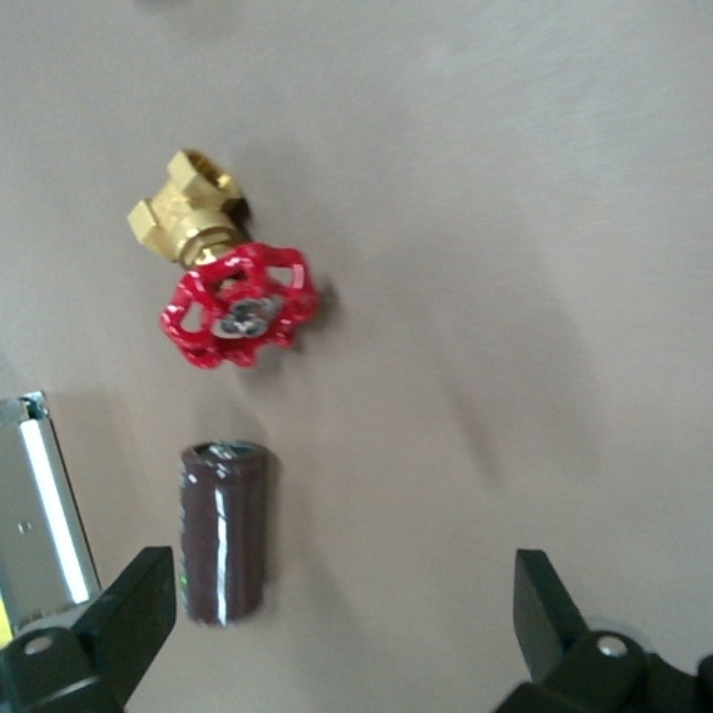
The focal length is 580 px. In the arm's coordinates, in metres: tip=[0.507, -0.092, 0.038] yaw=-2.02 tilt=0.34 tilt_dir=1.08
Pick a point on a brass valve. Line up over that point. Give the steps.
Brass valve: pixel (225, 280)
Where the gripper would land: (392, 527)
Error right in the image ≈ -0.037 m
Error up in the image ≈ 0.086 m
Image right, in the arm's axes = (cos(yaw), sin(yaw)) = (cos(-2.02), sin(-2.02)) = (-0.434, -0.901)
Image up, in the arm's axes = (-sin(yaw), cos(yaw)) = (0.901, -0.434)
Move = error right × image right + error up × image up = -0.037 × (-0.434, -0.901) + 0.086 × (0.901, -0.434) = (0.094, -0.004) m
Goal = tip + move = (0.507, -0.092) + (0.094, -0.004) = (0.601, -0.096) m
Length of the move = √(0.094² + (-0.004)²) = 0.094 m
Lined up already (within 0.02 m)? 0.094 ≥ 0.02, so no
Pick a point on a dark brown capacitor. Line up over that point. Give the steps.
Dark brown capacitor: pixel (225, 531)
Where the gripper would land: (392, 527)
Error right in the image ≈ -0.058 m
Error up in the image ≈ -0.001 m
Image right, in the arm's axes = (cos(yaw), sin(yaw)) = (cos(-2.02), sin(-2.02)) = (-0.434, -0.901)
Image up, in the arm's axes = (-sin(yaw), cos(yaw)) = (0.901, -0.434)
Move = error right × image right + error up × image up = -0.058 × (-0.434, -0.901) + (-0.001) × (0.901, -0.434) = (0.024, 0.053) m
Goal = tip + move = (0.507, -0.092) + (0.024, 0.053) = (0.531, -0.039) m
Length of the move = √(0.024² + 0.053²) = 0.058 m
Lined up already (within 0.02 m)? 0.058 ≥ 0.02, so no
